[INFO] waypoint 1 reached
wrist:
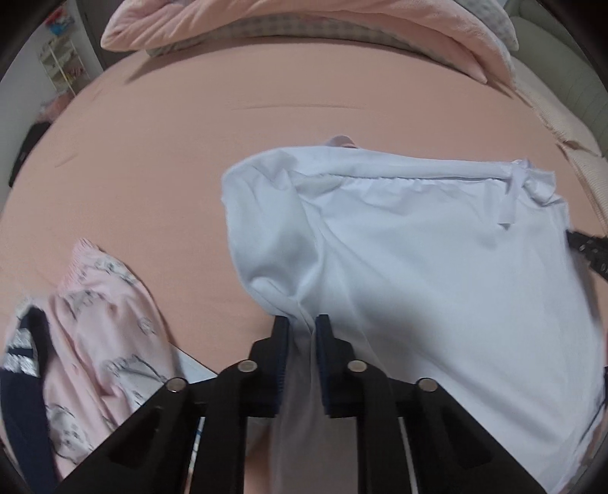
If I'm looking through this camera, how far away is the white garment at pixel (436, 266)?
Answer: 128mm
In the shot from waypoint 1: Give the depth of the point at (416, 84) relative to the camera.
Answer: 229mm
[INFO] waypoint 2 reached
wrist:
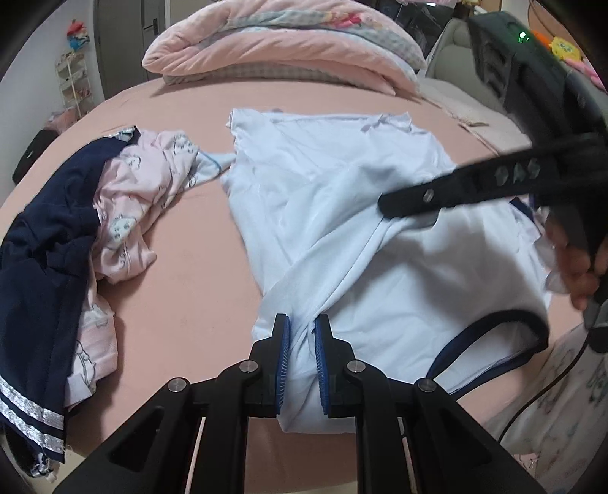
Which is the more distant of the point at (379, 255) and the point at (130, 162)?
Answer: The point at (130, 162)
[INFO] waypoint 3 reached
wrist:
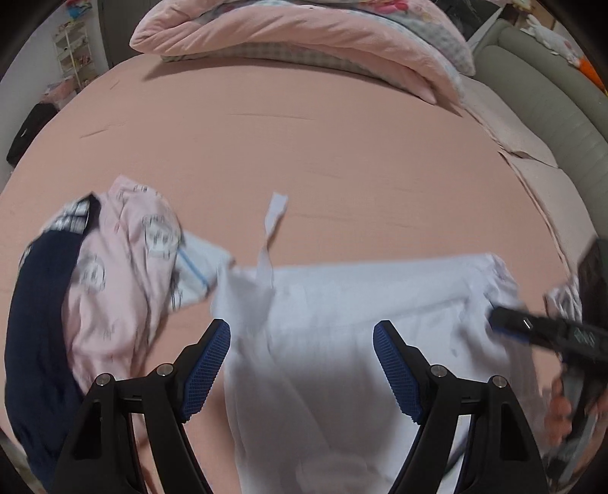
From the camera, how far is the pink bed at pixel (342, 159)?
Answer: 258mm
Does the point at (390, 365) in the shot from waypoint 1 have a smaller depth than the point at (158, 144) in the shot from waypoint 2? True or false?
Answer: True
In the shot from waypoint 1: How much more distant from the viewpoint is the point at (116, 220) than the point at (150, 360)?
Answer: 53mm
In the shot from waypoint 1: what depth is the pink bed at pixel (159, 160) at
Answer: 177mm
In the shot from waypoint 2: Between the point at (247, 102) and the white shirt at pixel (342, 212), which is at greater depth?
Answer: The point at (247, 102)
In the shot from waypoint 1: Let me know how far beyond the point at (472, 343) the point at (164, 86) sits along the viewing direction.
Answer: 147mm
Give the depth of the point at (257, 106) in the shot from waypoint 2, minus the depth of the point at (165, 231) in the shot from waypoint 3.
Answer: 231mm
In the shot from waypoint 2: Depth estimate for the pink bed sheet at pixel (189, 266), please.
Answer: 170mm
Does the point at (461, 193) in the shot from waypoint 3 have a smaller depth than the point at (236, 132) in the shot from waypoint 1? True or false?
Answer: False
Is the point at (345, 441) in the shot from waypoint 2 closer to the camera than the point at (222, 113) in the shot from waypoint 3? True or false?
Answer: True
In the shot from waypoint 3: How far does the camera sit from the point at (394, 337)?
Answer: 91mm
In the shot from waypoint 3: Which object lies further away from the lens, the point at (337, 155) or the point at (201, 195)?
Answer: The point at (337, 155)
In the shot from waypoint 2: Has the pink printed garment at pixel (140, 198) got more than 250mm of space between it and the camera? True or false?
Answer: False
